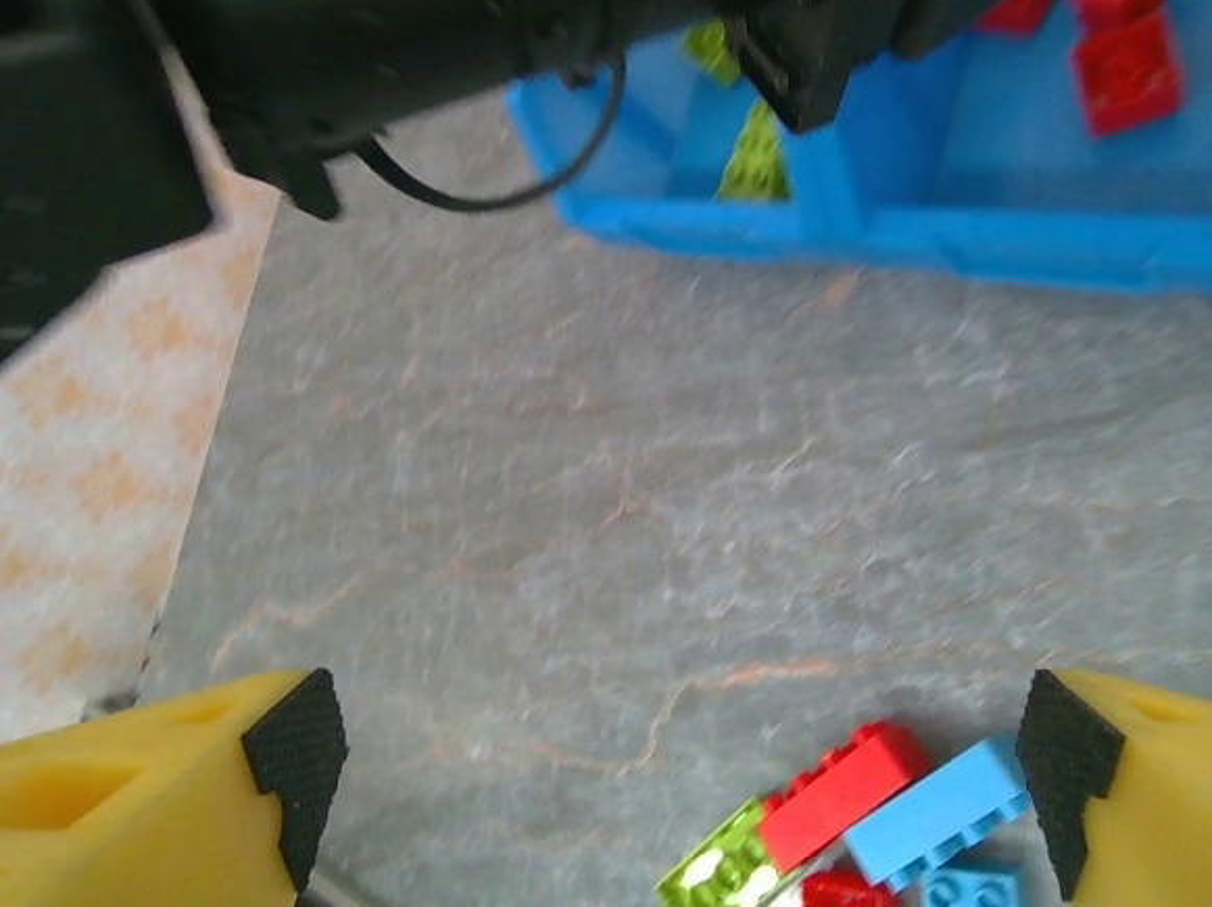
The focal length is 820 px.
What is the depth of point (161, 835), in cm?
6.3
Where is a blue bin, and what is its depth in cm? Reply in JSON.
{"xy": [962, 165], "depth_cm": 35.3}
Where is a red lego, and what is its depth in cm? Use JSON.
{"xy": [883, 762], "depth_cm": 28.9}
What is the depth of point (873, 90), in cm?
30.5
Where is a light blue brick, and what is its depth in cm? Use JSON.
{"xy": [933, 822], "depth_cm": 27.6}
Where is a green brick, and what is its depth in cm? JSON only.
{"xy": [731, 870], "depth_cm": 33.5}
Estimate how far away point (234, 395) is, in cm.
67.1
